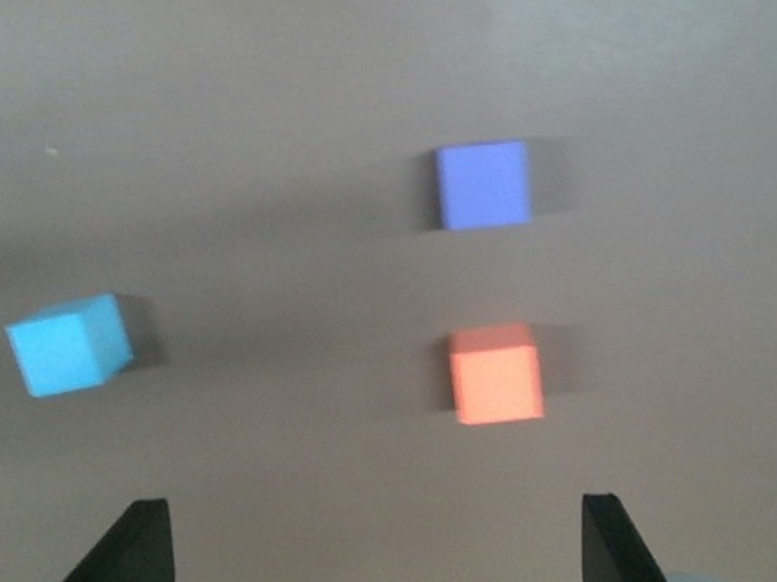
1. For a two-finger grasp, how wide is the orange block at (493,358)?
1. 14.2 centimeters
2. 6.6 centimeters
2.
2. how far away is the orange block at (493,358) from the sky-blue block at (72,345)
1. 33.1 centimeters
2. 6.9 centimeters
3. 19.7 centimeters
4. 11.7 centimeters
1.
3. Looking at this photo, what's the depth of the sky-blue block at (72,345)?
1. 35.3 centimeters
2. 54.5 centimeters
2.
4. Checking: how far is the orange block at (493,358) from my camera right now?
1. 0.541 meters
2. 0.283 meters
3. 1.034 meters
1.
